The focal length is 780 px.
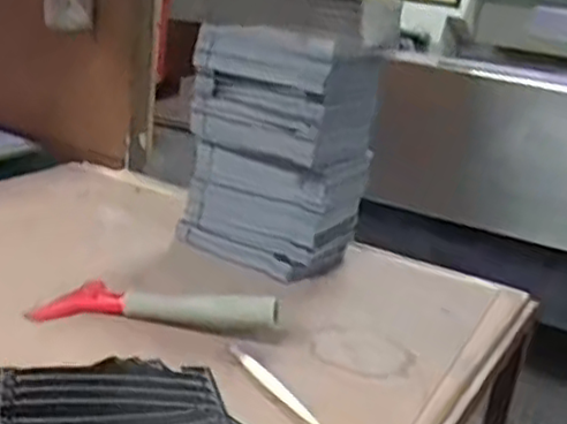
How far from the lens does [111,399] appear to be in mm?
545

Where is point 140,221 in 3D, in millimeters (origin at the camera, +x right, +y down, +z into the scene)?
(-175, 12, 949)

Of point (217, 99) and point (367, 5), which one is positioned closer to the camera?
point (217, 99)

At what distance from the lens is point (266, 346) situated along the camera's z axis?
67.7 centimetres

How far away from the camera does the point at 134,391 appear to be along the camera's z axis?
55.8 centimetres

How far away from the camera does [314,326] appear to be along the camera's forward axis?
0.73m

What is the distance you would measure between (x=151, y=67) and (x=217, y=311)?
24.04 inches

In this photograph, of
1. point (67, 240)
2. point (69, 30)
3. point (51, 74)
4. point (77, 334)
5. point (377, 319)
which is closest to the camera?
point (77, 334)

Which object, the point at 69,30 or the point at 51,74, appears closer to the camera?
the point at 69,30

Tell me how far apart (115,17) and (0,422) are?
801 mm

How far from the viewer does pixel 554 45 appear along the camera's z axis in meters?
1.86

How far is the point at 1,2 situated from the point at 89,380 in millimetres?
985

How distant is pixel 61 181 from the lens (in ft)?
3.43

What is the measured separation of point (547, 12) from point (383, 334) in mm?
1230

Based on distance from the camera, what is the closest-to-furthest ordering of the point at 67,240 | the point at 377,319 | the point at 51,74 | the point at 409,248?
the point at 377,319
the point at 67,240
the point at 51,74
the point at 409,248

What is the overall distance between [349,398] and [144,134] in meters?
0.69

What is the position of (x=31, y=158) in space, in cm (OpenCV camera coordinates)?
(-36.8, -7.8, 113.6)

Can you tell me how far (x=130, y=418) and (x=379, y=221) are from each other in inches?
53.14

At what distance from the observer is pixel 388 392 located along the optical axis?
2.106 ft

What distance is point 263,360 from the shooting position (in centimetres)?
64.9

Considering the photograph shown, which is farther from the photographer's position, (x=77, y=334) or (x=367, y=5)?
(x=367, y=5)

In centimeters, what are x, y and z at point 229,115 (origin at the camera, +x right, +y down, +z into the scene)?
(-5.8, -10.3, 84.9)

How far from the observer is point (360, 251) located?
3.132 ft
